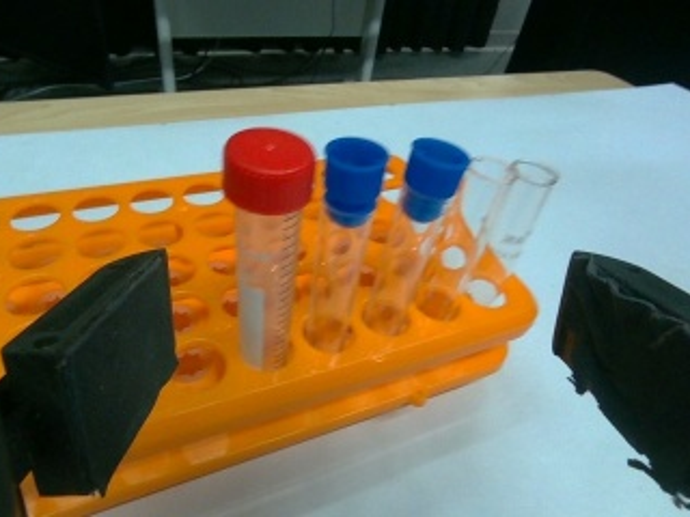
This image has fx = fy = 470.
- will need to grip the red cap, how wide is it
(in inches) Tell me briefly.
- The red cap measures 0.8 in across.
